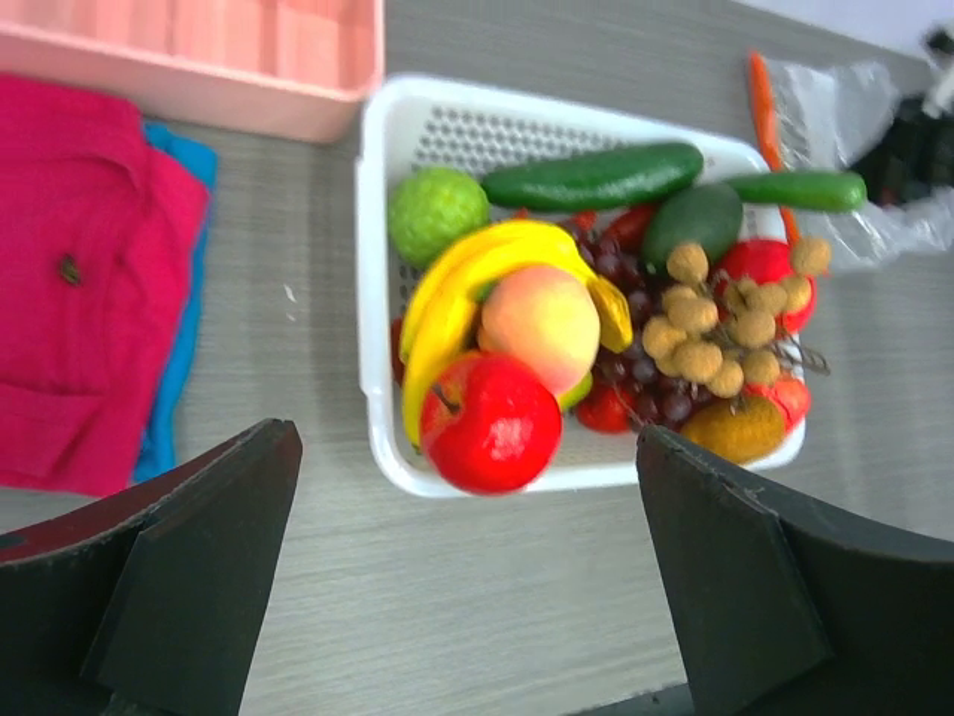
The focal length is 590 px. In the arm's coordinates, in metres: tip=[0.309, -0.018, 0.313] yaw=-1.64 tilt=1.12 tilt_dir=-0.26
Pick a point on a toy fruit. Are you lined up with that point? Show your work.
Toy fruit: at (492, 421)
Where the gripper would land, going straight down: (322, 467)
Gap right in the image ≈ 0.061 m
Gap up in the image ≈ 0.018 m
Image right, in the arm's axes = (cos(yaw), sin(yaw)) = (cos(-1.64), sin(-1.64)) = (-0.069, -0.998)
Image up, in the arm's axes = (-sin(yaw), cos(yaw)) = (0.998, -0.069)
Move = gap right × image right + gap up × image up = 0.061 × (-0.069, -0.998) + 0.018 × (0.998, -0.069) = (0.014, -0.062) m
New position = tip + move = (0.309, -0.018) + (0.014, -0.062) = (0.323, -0.080) m
Distance to move = √(0.014² + (-0.062)²) = 0.064 m
Lined up (within 0.02 m)? 0.064 ≥ 0.02, so no
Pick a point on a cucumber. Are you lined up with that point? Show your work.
Cucumber: at (617, 178)
Where the gripper would land, going straight down: (322, 467)
Gap right in the image ≈ 0.187 m
Gap up in the image ≈ 0.206 m
Image right, in the arm's axes = (cos(yaw), sin(yaw)) = (cos(-1.64), sin(-1.64)) = (-0.069, -0.998)
Image up, in the arm's axes = (-sin(yaw), cos(yaw)) = (0.998, -0.069)
Move = gap right × image right + gap up × image up = 0.187 × (-0.069, -0.998) + 0.206 × (0.998, -0.069) = (0.193, -0.201) m
New position = tip + move = (0.309, -0.018) + (0.193, -0.201) = (0.502, -0.219) m
Distance to move = √(0.193² + (-0.201)²) = 0.279 m
Lined up (within 0.02 m)? 0.279 ≥ 0.02, so no
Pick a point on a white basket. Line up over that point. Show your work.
White basket: at (422, 120)
Where the gripper would land, going straight down: (322, 467)
Gap right in the image ≈ 0.043 m
Gap up in the image ≈ 0.225 m
Image right, in the arm's axes = (cos(yaw), sin(yaw)) = (cos(-1.64), sin(-1.64)) = (-0.069, -0.998)
Image up, in the arm's axes = (-sin(yaw), cos(yaw)) = (0.998, -0.069)
Move = gap right × image right + gap up × image up = 0.043 × (-0.069, -0.998) + 0.225 × (0.998, -0.069) = (0.222, -0.058) m
New position = tip + move = (0.309, -0.018) + (0.222, -0.058) = (0.531, -0.076) m
Distance to move = √(0.222² + (-0.058)²) = 0.229 m
Lined up before moving (within 0.02 m)? 0.229 ≥ 0.02, so no
